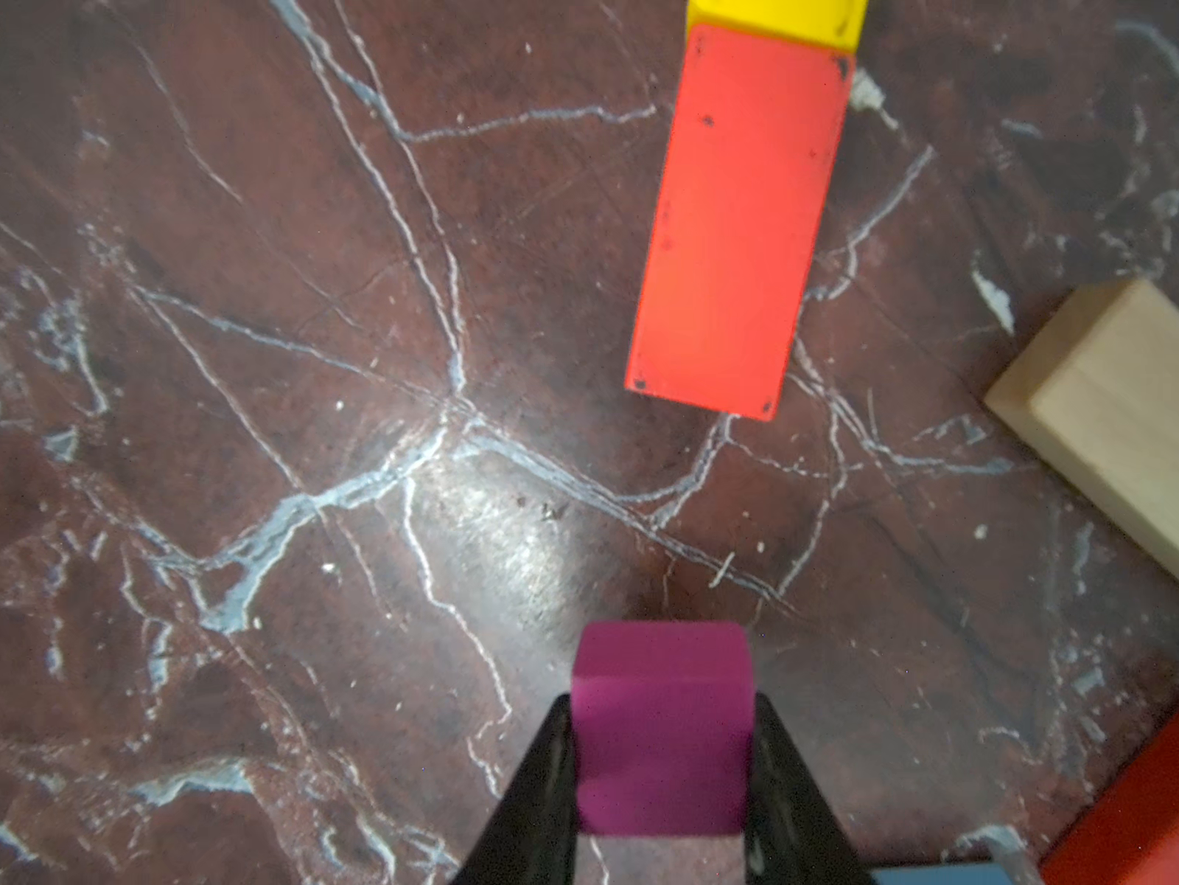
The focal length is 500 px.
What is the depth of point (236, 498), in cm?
11.5
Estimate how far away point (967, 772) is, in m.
0.12
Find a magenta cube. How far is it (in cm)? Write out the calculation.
Location: (662, 677)
Opposite edges: (573, 729), (752, 729)
Span in pixels = 752 - 573 = 179 px
Real span ≈ 2.9 cm
Distance from the camera = focal length * real span / span in pixels = 500 * 2.9 / 179 = 8.1 cm
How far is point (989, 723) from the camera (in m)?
0.12
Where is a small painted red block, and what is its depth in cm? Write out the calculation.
Location: (765, 90)
Opposite edges: (658, 206), (814, 238)
Span in pixels = sqrt((814 - 658)^2 + (238 - 206)^2) = 159 px
Real span ≈ 2.9 cm
Distance from the camera = focal length * real span / span in pixels = 500 * 2.9 / 159 = 9.1 cm
